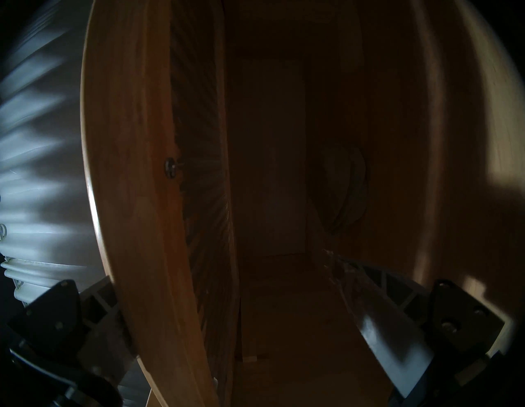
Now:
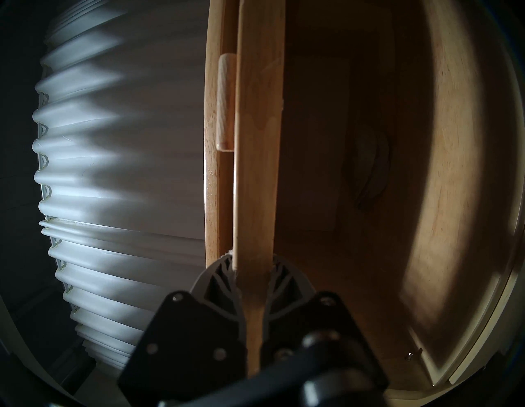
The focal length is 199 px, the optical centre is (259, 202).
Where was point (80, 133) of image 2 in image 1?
[25, 164]
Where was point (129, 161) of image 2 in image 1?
[74, 190]
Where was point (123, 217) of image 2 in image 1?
[76, 253]
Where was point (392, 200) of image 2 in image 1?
[375, 227]
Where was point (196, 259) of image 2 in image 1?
hidden
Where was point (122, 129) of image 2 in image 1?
[64, 155]
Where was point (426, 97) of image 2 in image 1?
[414, 96]
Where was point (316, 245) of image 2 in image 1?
[289, 277]
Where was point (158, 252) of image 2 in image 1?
hidden
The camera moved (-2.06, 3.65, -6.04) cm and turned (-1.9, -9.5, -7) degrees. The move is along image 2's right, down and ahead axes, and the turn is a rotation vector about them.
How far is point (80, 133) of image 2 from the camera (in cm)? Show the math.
In image 1: (25, 164)
Lens distortion: too large to triangulate
Depth ≈ 104.8 cm
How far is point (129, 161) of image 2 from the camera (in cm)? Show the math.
In image 1: (74, 190)
Lens distortion: too large to triangulate
Depth ≈ 104.7 cm
